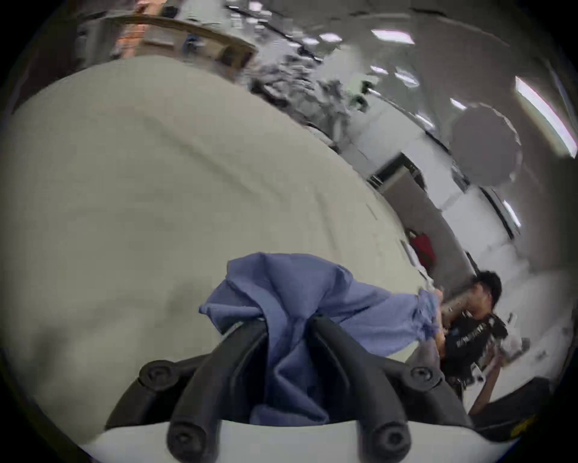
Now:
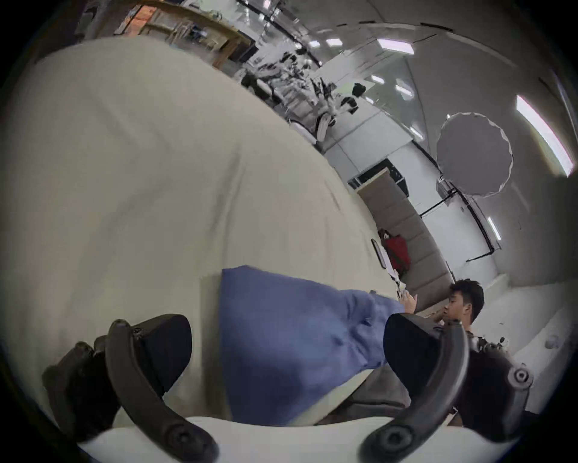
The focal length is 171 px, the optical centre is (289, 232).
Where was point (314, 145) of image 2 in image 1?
[332, 147]
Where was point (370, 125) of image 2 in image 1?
[382, 122]
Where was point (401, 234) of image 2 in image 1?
[424, 231]
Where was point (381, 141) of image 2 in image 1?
[395, 137]
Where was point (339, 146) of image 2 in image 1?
[355, 145]
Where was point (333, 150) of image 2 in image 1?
[349, 150]
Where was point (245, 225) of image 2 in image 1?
[341, 252]
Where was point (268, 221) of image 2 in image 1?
[348, 245]
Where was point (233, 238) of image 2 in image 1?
[340, 263]
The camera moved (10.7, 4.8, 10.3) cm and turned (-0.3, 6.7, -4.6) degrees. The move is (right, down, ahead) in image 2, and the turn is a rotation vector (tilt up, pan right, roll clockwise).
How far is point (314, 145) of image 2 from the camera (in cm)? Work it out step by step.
Match in image 1: (332, 147)
Lens distortion: too large to triangulate
Estimated depth ≈ 238.7 cm
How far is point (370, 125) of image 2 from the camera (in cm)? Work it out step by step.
Match in image 1: (382, 122)
Lens distortion: too large to triangulate
Estimated depth ≈ 271.9 cm
